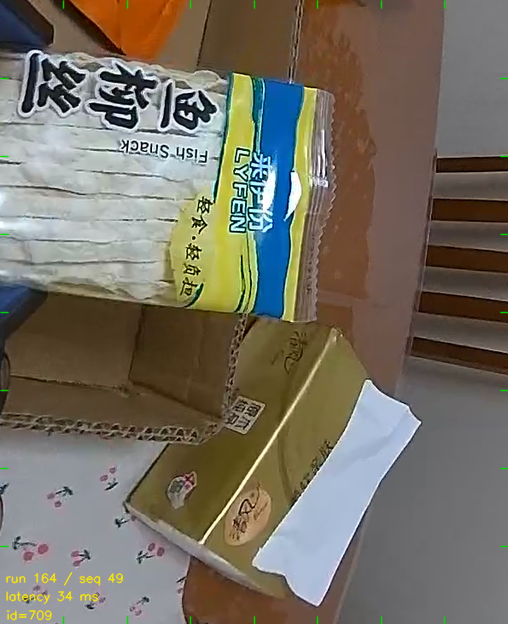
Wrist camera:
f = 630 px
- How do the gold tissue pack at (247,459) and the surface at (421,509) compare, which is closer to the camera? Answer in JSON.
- {"estimate": "gold tissue pack at (247,459)"}
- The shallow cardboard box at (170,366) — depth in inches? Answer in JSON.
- {"estimate_in": 11.0}
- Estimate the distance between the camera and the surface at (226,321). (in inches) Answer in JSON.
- {"estimate_in": 10.3}
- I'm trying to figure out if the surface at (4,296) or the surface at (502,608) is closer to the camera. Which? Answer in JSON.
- {"estimate": "surface at (4,296)"}
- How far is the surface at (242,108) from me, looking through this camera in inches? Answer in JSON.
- {"estimate_in": 5.8}
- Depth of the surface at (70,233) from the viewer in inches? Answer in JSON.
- {"estimate_in": 5.3}
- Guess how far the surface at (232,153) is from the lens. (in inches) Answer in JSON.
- {"estimate_in": 5.9}
